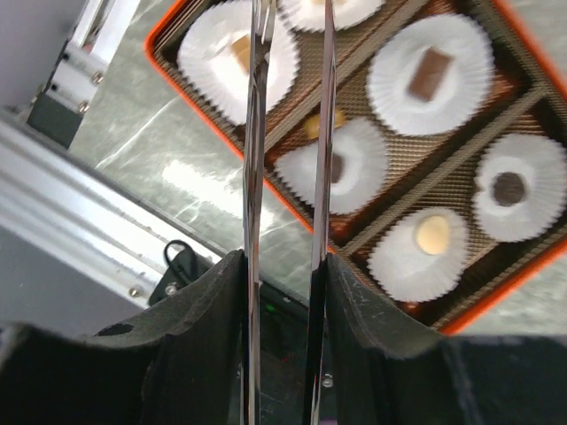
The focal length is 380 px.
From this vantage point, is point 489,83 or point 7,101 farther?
point 7,101

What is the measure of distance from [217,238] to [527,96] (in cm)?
27.5

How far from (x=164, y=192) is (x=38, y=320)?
0.192 metres

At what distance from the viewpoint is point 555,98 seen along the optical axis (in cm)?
25.9

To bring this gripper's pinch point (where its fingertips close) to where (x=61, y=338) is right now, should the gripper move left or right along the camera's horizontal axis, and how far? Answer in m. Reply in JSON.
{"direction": "left", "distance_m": 0.025}

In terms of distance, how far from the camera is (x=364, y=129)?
29.9 centimetres

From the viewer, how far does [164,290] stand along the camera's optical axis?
36.1 centimetres

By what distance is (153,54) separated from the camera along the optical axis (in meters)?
0.275

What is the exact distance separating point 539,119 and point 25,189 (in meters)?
0.443

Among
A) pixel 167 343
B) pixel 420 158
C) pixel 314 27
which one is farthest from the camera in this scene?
pixel 420 158

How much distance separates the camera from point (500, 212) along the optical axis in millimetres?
301

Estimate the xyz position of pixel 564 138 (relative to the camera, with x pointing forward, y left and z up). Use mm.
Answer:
(279, -215, 57)

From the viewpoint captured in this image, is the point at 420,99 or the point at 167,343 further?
the point at 420,99

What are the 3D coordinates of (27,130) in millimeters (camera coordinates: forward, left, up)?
(350, 229, 73)

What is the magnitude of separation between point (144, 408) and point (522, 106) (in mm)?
299

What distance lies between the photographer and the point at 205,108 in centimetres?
28.3

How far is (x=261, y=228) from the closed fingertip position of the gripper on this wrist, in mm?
204

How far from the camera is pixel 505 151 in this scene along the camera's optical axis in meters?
0.289

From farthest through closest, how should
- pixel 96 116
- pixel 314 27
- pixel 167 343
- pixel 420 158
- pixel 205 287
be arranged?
pixel 96 116 → pixel 420 158 → pixel 314 27 → pixel 205 287 → pixel 167 343

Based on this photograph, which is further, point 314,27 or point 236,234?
point 236,234

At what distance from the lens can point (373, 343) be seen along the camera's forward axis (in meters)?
0.062

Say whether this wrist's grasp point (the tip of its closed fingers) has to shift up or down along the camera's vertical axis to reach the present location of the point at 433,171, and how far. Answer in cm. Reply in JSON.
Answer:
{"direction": "up", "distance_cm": 4.9}

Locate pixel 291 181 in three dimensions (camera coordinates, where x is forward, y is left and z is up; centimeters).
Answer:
(30.5, -0.6, 2.4)

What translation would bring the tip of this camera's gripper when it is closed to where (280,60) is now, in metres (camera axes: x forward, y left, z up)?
(0.142, 0.003, 0.134)

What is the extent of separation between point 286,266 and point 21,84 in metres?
0.289

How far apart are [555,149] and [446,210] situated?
0.094 m

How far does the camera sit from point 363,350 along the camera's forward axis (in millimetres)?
61
